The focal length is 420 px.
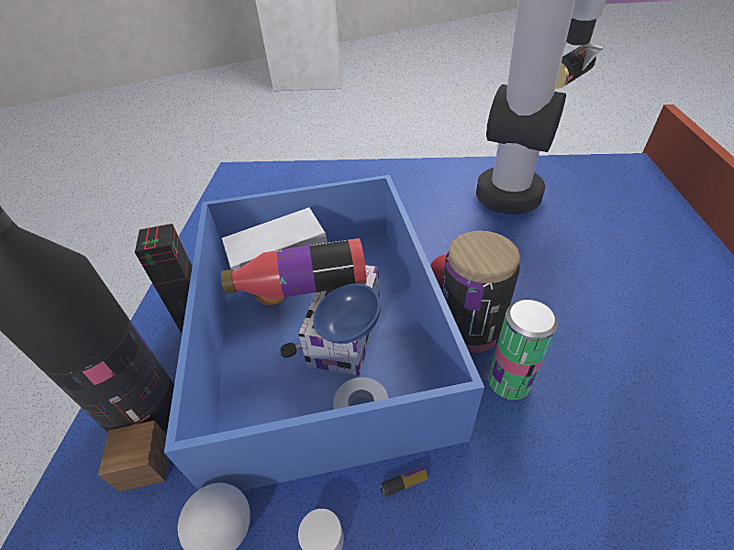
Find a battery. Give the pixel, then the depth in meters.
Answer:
[404,481], 0.450 meters

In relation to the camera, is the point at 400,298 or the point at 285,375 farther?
the point at 400,298

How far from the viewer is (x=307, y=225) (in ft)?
2.06

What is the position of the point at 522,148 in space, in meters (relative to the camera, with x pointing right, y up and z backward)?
(0.267, 0.218, -0.725)

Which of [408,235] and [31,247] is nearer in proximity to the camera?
[31,247]

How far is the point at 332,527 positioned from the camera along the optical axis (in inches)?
16.10

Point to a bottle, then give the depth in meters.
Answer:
(299, 270), 0.521 meters

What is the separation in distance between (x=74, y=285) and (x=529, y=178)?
712mm

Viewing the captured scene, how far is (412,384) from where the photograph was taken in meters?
0.55

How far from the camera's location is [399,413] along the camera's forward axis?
1.350 feet

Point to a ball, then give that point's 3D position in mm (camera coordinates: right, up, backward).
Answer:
[214,519], at (-140, -224, -387)

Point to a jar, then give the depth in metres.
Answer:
(480, 285), 0.486 metres

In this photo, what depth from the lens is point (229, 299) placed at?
26.33 inches

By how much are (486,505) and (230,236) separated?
482 millimetres

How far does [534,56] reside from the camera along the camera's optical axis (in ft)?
1.98

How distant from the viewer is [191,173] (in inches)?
85.02

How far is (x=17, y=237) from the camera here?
1.115ft

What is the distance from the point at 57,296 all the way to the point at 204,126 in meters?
2.48

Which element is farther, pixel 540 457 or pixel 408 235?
pixel 408 235

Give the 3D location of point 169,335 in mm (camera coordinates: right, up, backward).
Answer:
(-293, -90, -625)

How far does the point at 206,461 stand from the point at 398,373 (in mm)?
253
